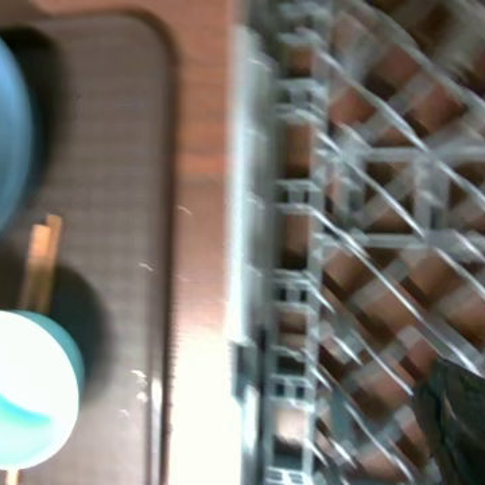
1. Tell me whether the dishwasher rack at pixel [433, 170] is left or right of the end effector.
A: right
B: left
A
2. Determine if the end effector, advanced 9.8 cm along its pointing direction, would still be short of the dishwasher rack.
A: Yes
B: No
A
